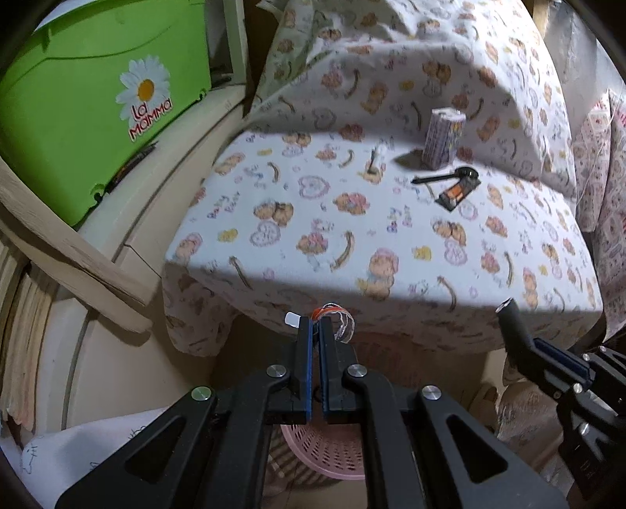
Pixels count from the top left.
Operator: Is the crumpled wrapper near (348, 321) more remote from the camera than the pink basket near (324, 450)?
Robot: No.
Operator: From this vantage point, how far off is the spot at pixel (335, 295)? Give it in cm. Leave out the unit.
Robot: 17.7
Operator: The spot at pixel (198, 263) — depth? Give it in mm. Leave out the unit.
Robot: 186
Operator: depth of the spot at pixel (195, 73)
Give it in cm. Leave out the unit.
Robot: 29.6
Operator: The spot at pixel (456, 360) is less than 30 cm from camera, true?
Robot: No.
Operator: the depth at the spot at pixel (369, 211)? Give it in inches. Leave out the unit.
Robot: 8.4
